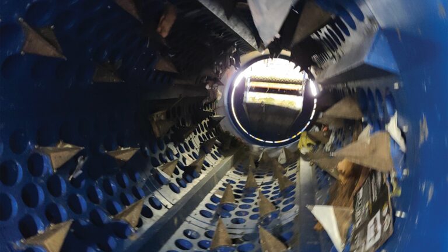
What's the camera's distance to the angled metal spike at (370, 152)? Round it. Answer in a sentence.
The range from the camera to the angled metal spike at (370, 152) is 241 centimeters.

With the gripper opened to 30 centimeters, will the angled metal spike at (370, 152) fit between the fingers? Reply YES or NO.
YES

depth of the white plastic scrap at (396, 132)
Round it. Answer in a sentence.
From the viewpoint of this photo, the white plastic scrap at (396, 132) is 227 centimeters away.

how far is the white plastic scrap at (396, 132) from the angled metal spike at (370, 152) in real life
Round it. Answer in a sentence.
distance from the angled metal spike at (370, 152) to the white plastic scrap at (396, 132) is roughly 19 centimeters

